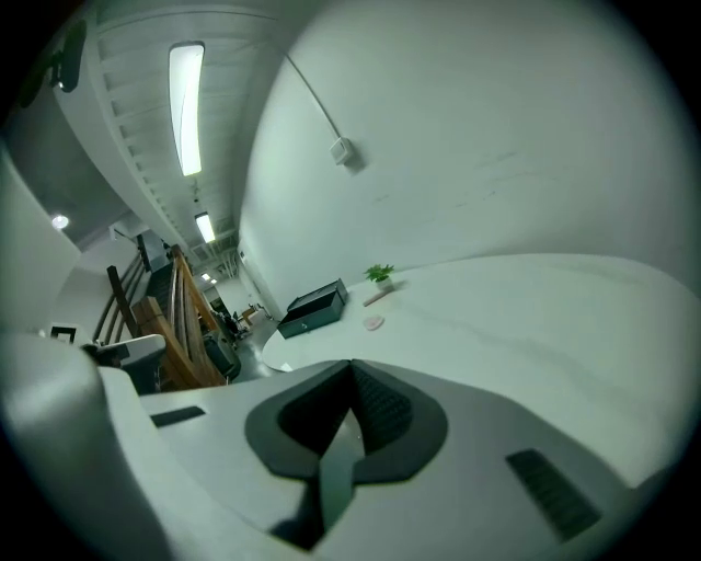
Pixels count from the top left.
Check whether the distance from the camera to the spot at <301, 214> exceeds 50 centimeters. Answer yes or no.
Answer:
yes
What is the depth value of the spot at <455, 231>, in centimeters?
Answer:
47.9 centimeters
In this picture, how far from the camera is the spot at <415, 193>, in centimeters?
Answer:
51.2 centimeters
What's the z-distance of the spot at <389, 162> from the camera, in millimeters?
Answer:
518 millimeters
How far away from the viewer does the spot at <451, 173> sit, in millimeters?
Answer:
402 millimeters
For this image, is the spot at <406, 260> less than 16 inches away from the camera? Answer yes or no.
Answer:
no
